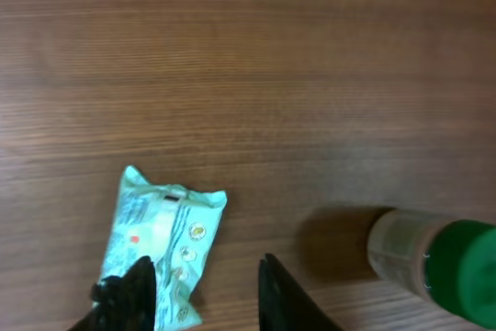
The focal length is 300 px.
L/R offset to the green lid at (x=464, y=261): right by 160 millimeters
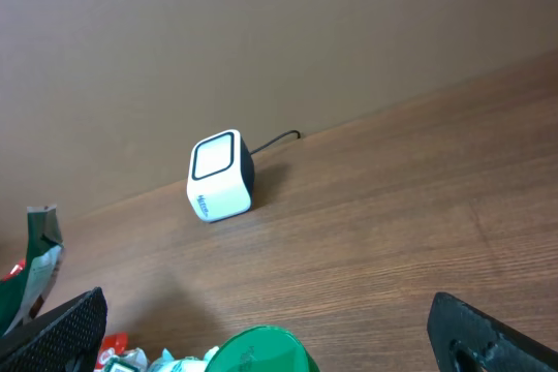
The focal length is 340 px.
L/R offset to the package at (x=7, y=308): left by 223 millimeters
